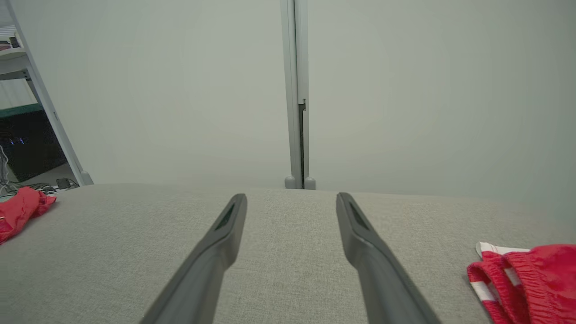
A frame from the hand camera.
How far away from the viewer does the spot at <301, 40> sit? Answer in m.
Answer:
around 0.620 metres
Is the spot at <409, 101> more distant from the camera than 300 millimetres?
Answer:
yes
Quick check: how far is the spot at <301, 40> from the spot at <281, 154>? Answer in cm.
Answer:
around 35.4 centimetres
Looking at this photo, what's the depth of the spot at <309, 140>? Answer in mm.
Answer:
around 726 millimetres
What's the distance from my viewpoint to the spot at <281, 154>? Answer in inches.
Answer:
around 30.1 inches
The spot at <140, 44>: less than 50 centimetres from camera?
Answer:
no
